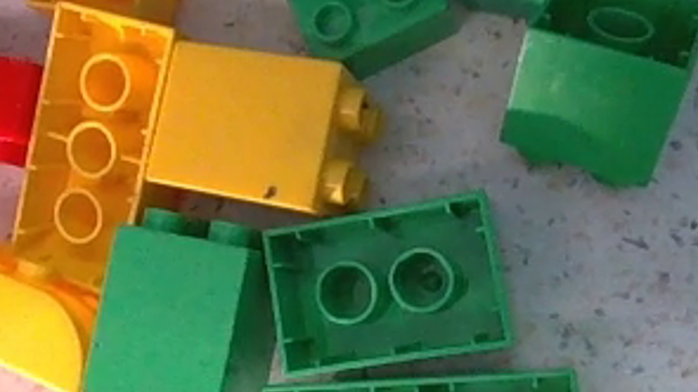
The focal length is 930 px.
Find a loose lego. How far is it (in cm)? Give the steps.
Pixel: (216, 147)
Edge pixels: (250, 204), (278, 56)
Apparent size = sqrt((278 - 250)**2 + (204 - 56)**2) = 151 px
True size ~ 3.2 cm
Distance from the camera = focal length * true size / apparent size = 930 * 3.2 / 151 = 19.7 cm
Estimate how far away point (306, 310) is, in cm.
20.3
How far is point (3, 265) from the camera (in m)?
0.216
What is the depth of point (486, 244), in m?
0.185
